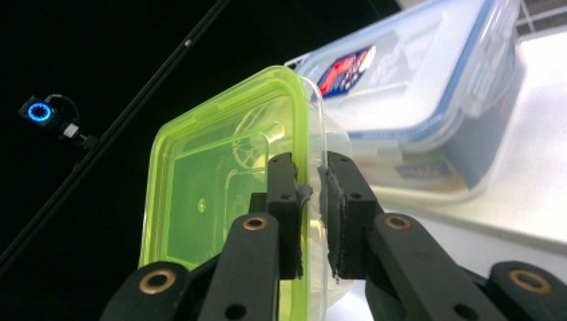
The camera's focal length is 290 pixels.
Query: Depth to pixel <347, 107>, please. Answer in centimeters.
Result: Approximately 19.1 cm
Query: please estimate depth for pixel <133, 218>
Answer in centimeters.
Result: Approximately 108.2 cm
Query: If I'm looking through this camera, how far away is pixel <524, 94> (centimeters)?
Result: Approximately 18.2 cm
